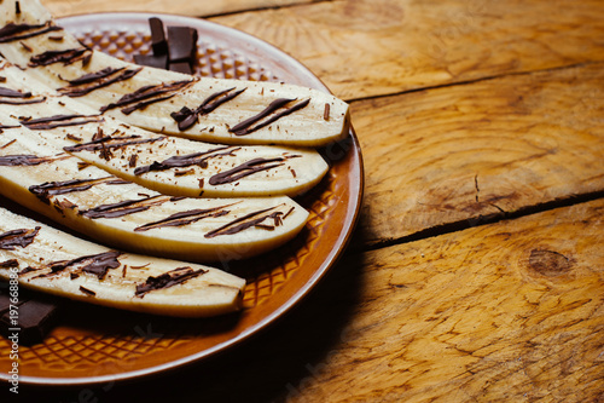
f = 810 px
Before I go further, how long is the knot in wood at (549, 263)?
19 mm

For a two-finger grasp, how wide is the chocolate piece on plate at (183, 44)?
15 mm

